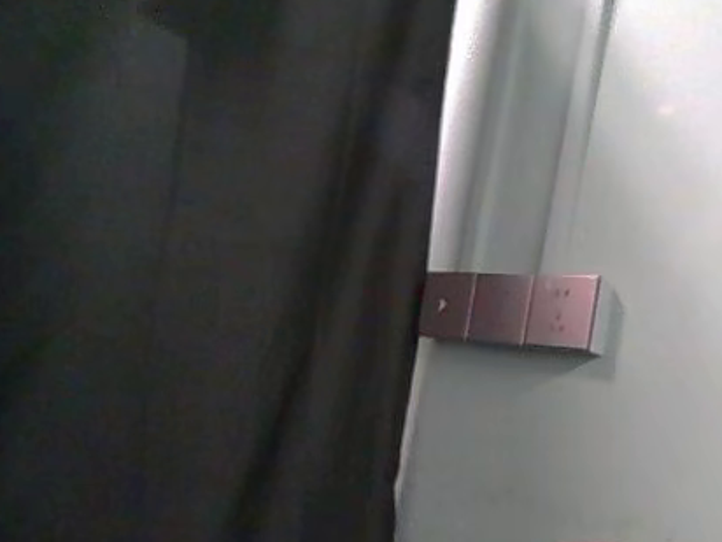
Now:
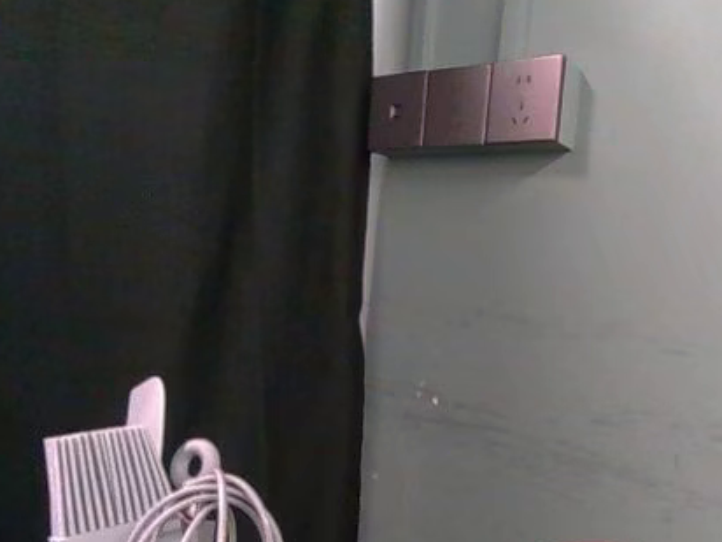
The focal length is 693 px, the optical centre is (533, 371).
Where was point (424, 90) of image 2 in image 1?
[472, 289]
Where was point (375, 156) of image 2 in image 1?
[423, 339]
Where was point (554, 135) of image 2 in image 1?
[587, 344]
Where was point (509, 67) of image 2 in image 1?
[549, 280]
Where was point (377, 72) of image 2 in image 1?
[431, 268]
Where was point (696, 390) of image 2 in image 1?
out of view
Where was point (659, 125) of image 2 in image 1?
[681, 344]
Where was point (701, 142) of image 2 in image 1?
[718, 364]
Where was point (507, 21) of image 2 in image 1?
[550, 237]
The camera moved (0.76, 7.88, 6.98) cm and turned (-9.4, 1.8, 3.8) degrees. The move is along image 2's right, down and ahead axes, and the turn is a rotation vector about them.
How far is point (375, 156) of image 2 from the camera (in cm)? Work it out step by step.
Same point in image 1: (423, 339)
Lens distortion: small
Without the rotation = (423, 339) rotated by (9.4, -1.8, -3.8) degrees = (392, 231)
Shift in y = 231 - 156 = 75 px
Pixels from centre = 231 - 371 = -140 px
Depth = (focal length * move down - pixels from centre * move ahead) / shift = (693 * 7.88 - (-140) * 6.98) / 75 = (5460.84 - (-977.2)) / 75 = 6438.04 / 75 = 85.8 cm
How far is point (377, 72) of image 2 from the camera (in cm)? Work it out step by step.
Same point in image 1: (431, 268)
Lens distortion: small
Without the rotation = (431, 268) rotated by (9.4, -1.8, -3.8) degrees = (393, 155)
Shift in y = 155 - 72 = 83 px
Pixels from centre = 155 - 371 = -216 px
Depth = (focal length * move down - pixels from centre * move ahead) / shift = (693 * 7.88 - (-216) * 6.98) / 83 = (5460.84 - (-1507.68)) / 83 = 6968.52 / 83 = 84.0 cm
